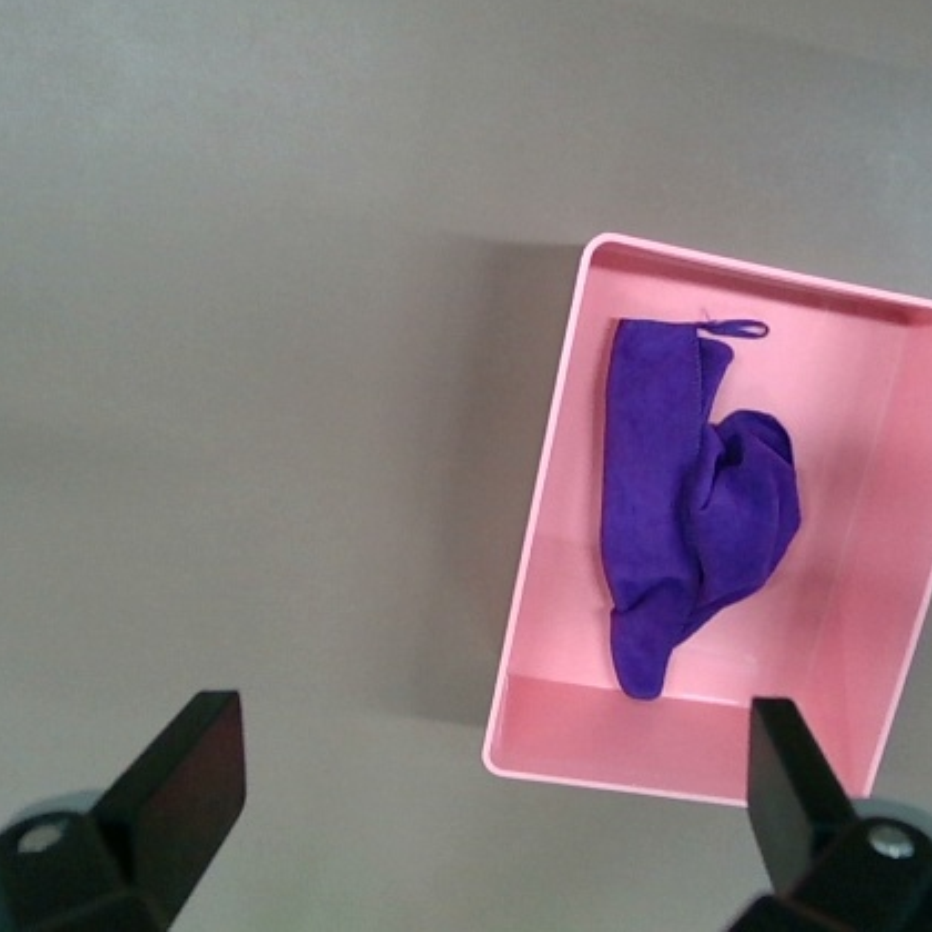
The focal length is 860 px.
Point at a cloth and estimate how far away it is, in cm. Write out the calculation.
Pixel: (697, 493)
Endpoints: (701, 322), (701, 626)
Span in the image = 626 - 322 = 304 px
Real span ~ 20.3 cm
Depth = focal length * real span / span in the image = 860 * 20.3 / 304 = 57.4 cm
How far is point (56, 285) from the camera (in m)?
0.522
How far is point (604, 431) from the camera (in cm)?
55.2
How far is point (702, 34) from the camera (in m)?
0.516
